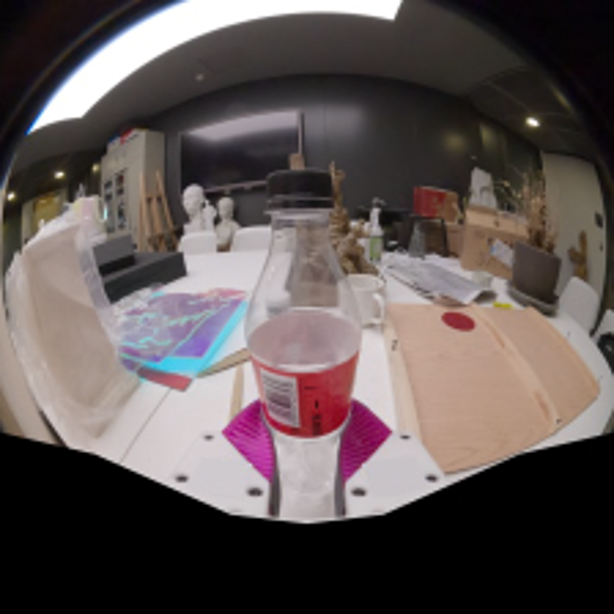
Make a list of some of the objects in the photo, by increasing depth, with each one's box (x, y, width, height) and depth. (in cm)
colorful printed poster: [121, 288, 126, 101]; 40.1 cm
white mug: [348, 274, 36, 52]; 44.1 cm
black box: [93, 236, 41, 41]; 68.6 cm
black box: [101, 252, 85, 50]; 70.9 cm
newspaper: [386, 258, 99, 46]; 74.3 cm
cardboard box: [460, 206, 69, 74]; 76.7 cm
cardboard box: [447, 222, 16, 36]; 179.2 cm
cardboard box: [414, 186, 44, 36]; 186.0 cm
black television: [181, 110, 121, 82]; 211.0 cm
wooden easel: [140, 170, 38, 82]; 220.8 cm
white bust sculpture: [184, 184, 33, 49]; 231.5 cm
white bust sculpture: [217, 197, 24, 50]; 238.2 cm

